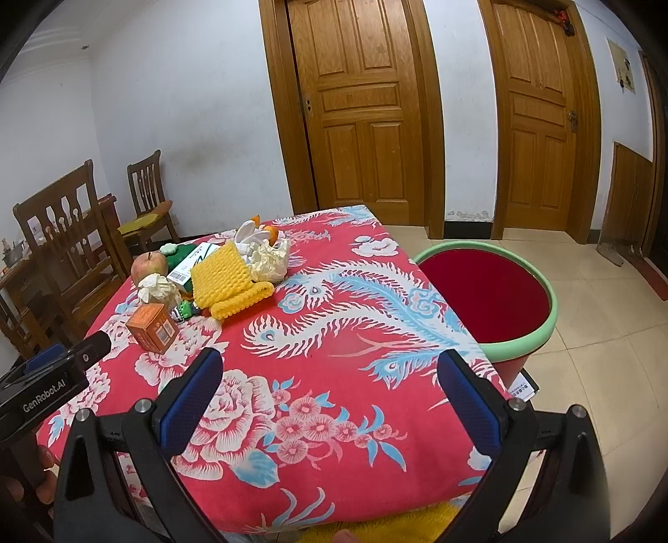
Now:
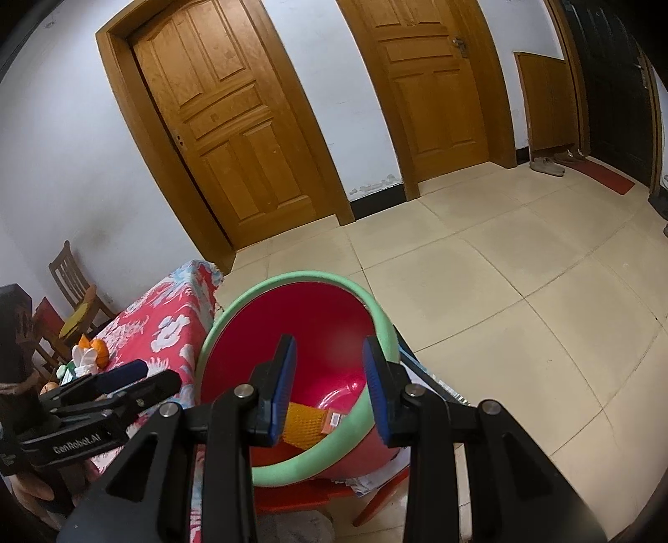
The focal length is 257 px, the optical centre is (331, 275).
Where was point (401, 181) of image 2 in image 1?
[492, 220]
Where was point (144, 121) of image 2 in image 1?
[284, 74]
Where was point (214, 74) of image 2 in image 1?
[361, 60]
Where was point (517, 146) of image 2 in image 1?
[591, 227]
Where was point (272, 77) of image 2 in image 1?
[413, 85]
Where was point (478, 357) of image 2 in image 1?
hidden
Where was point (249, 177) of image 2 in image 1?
[362, 164]
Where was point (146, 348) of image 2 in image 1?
[346, 252]
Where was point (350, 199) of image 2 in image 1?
[446, 218]
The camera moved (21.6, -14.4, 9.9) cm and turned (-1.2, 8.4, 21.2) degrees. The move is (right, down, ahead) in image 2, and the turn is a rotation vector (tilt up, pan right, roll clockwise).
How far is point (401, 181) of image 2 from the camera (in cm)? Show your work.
In image 1: (492, 220)
Lens distortion: too large to triangulate
Depth by eye ≈ 143.6 cm
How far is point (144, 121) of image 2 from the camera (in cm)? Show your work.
In image 1: (284, 74)
Lens distortion: too large to triangulate
Depth by eye ≈ 101.6 cm
